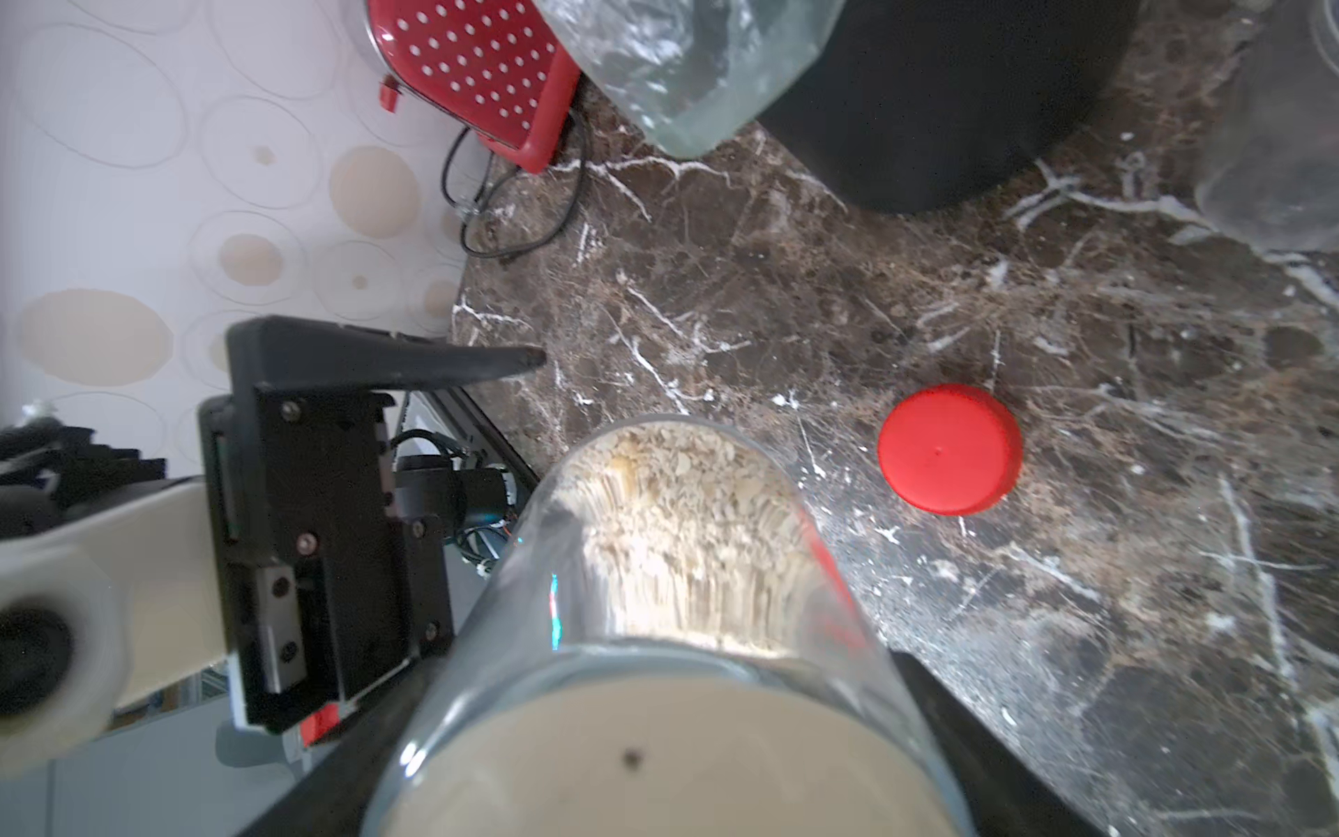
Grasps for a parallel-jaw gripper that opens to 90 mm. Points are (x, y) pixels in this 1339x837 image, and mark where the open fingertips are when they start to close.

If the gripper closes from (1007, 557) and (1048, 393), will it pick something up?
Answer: No

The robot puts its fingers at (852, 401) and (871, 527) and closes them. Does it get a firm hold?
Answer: No

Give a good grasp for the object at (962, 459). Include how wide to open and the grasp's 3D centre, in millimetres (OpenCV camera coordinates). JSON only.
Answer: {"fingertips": [[923, 375], [977, 530]], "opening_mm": 88, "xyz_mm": [166, 19, 275]}

